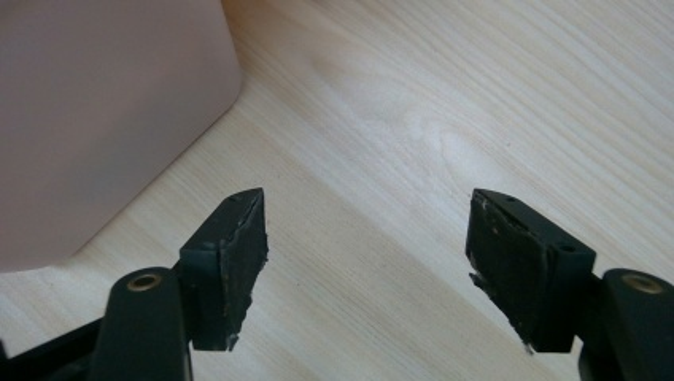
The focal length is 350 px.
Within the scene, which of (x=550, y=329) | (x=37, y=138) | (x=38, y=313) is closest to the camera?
(x=550, y=329)

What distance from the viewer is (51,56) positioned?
8.7cm

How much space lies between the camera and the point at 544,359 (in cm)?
18.7

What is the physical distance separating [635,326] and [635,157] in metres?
0.218

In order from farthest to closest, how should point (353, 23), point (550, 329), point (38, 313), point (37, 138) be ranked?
point (353, 23) → point (38, 313) → point (37, 138) → point (550, 329)

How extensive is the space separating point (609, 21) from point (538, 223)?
0.786 feet

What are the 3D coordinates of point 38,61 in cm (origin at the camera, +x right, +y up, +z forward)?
(-7.4, 3.2, 8.5)

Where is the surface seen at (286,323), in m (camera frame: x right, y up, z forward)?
(-0.026, -0.069, 0.179)

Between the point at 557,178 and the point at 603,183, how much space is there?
3.0 centimetres

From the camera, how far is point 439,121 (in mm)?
207

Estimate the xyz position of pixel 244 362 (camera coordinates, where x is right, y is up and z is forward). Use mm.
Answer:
(-47, -87, 174)

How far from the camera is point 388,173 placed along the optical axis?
0.651ft

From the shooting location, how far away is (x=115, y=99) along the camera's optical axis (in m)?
0.116

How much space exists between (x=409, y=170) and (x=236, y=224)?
0.139 metres

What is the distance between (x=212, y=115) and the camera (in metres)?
0.181

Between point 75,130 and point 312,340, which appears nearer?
point 75,130

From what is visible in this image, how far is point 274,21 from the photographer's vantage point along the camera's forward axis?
0.683ft

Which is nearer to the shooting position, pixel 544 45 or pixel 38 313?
pixel 38 313

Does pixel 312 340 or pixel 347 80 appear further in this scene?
pixel 347 80

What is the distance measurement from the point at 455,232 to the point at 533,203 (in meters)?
0.052

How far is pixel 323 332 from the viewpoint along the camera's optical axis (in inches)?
7.09

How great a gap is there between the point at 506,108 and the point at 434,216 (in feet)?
0.274

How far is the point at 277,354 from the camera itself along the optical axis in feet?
0.578

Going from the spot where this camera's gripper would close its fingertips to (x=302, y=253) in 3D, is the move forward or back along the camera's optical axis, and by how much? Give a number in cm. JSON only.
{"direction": "forward", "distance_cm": 7.4}

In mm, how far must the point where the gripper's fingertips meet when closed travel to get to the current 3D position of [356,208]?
81

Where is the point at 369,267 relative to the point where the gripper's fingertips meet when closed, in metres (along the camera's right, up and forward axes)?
(0.009, -0.036, 0.076)

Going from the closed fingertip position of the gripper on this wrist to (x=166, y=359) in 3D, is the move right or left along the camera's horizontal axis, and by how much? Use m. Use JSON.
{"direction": "left", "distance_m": 0.033}
